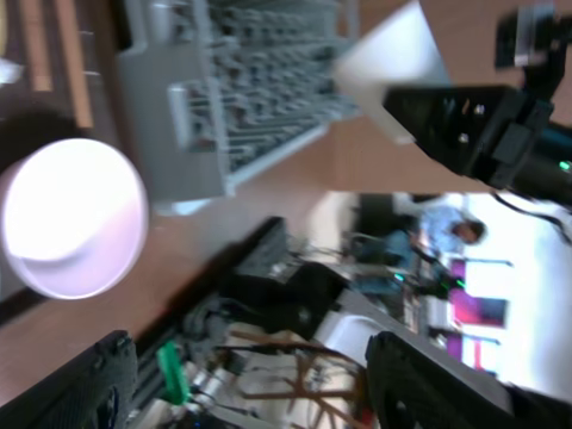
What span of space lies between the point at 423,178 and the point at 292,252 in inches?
15.43

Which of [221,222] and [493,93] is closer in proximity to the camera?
[493,93]

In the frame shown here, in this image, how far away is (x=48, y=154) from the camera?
27.2cm

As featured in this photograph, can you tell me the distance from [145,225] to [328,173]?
0.609 m

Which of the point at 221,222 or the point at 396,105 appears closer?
the point at 396,105

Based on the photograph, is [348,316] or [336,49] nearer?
[348,316]

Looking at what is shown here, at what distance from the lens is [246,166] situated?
52.6 centimetres

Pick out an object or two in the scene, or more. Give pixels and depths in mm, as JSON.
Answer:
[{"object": "pinkish bowl", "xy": [70, 215], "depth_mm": 309}]

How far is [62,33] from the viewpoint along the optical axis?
29.8cm

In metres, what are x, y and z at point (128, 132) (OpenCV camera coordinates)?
(-0.155, -0.080, 0.366)

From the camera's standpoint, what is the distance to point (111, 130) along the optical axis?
13.65 inches

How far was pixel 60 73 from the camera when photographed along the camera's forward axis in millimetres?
297

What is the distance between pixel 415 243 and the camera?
315.3cm

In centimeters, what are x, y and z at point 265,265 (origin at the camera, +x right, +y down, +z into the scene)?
(-3.5, 8.0, 61.5)

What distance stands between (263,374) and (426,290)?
1502 millimetres

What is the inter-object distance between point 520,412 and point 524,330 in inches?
125.05

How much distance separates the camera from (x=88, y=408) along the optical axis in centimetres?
7.0

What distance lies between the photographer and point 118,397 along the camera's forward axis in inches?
3.30
